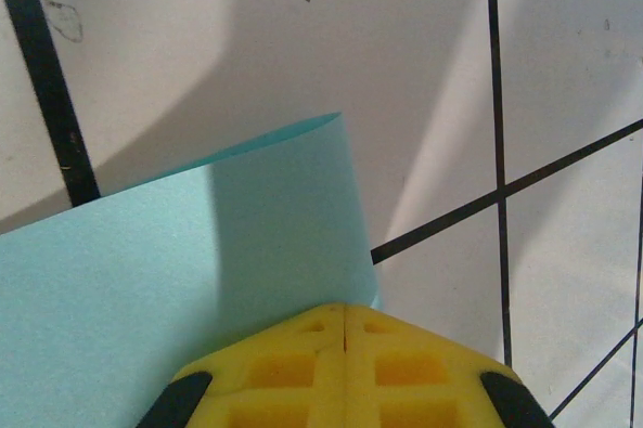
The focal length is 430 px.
gripper translation to the paper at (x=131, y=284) = Left by 3.2 cm, then up by 2.7 cm, then back by 1.8 cm.
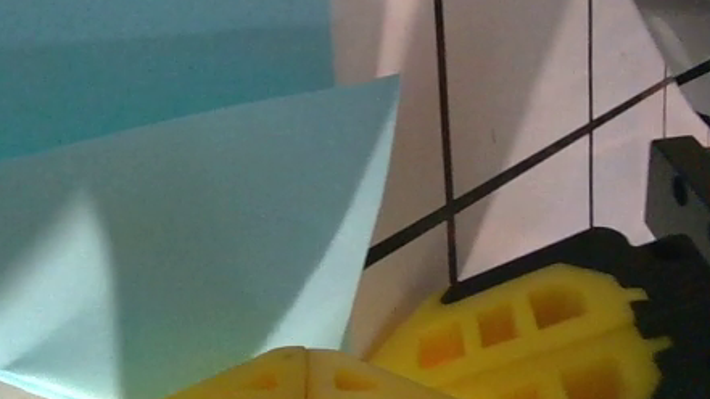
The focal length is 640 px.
gripper translation to the paper at (x=79, y=171) = Left by 2.7 cm, then up by 3.6 cm, then back by 0.1 cm.
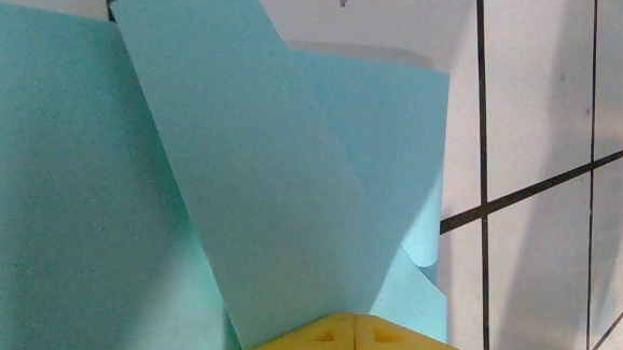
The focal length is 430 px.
gripper translation to the paper at (x=305, y=156) = Left by 0.8 cm, then up by 4.1 cm, then forward by 0.4 cm.
